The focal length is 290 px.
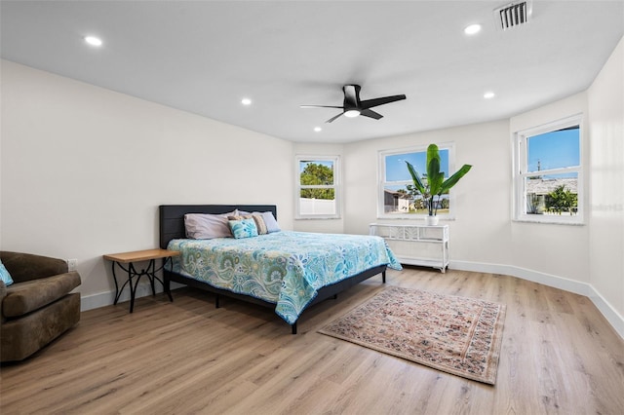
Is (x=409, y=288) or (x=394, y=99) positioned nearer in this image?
(x=394, y=99)

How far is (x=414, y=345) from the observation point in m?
2.34

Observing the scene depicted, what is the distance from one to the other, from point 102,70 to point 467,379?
4088 millimetres

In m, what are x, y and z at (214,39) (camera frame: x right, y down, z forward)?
(-0.80, -1.37, 2.39)

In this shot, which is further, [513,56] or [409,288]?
[409,288]

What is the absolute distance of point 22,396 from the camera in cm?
174

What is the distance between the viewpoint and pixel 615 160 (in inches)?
106

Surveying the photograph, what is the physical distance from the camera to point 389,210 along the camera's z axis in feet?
19.4

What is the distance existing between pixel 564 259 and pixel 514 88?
7.62 ft

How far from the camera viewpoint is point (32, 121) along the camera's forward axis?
287cm

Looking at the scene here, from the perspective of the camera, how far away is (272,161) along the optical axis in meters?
5.61

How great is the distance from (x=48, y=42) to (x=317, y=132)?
3.67 meters

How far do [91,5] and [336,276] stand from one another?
116 inches

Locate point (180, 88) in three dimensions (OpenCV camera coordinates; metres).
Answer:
(-1.50, -1.37, 3.36)

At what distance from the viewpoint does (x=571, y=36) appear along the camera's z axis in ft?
7.79

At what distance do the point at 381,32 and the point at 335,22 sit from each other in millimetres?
388

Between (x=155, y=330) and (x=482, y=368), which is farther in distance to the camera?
(x=155, y=330)

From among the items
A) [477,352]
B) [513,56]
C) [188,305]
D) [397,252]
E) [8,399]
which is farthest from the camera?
[397,252]

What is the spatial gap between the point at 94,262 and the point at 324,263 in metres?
2.57

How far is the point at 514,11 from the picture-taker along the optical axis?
2.04 m

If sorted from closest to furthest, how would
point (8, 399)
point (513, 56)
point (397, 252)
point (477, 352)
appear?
point (8, 399)
point (477, 352)
point (513, 56)
point (397, 252)

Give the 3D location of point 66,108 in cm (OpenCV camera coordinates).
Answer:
(-259, -104, 309)

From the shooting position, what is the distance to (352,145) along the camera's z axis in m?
6.21
